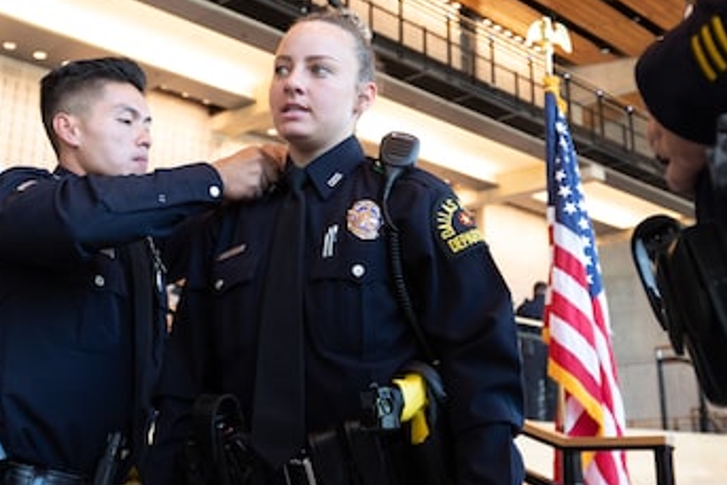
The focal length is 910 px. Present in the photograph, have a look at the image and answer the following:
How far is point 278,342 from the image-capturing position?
1906 mm

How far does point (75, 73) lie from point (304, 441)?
3.74 ft

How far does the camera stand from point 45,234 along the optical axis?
1871 mm

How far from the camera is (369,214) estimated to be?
6.48 ft

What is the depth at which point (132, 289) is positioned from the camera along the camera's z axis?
2.17m

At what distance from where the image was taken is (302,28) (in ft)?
6.96

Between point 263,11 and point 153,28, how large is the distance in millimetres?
1477

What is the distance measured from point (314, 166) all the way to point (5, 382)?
2.75ft

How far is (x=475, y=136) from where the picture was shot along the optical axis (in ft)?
49.8

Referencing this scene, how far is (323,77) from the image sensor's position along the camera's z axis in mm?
2082

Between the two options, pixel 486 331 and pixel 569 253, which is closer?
pixel 486 331

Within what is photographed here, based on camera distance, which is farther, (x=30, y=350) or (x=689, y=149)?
(x=30, y=350)

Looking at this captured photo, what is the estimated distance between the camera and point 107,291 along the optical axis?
212cm

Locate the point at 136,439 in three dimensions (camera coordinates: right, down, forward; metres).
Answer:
(-0.51, 0.44, 2.05)

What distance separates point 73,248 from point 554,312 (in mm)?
4087

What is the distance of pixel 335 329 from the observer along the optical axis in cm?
193

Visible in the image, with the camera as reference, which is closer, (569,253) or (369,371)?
(369,371)

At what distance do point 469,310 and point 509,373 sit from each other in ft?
0.47

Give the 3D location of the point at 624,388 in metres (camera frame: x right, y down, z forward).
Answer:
(5.23, 2.90, 19.58)

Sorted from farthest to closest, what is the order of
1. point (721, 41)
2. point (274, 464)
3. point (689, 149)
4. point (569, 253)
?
point (569, 253), point (274, 464), point (689, 149), point (721, 41)

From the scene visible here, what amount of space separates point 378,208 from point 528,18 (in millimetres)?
14655

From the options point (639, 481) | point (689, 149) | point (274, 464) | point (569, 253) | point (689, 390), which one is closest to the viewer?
point (689, 149)

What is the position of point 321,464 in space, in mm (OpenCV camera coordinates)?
(-87, 416, 1774)
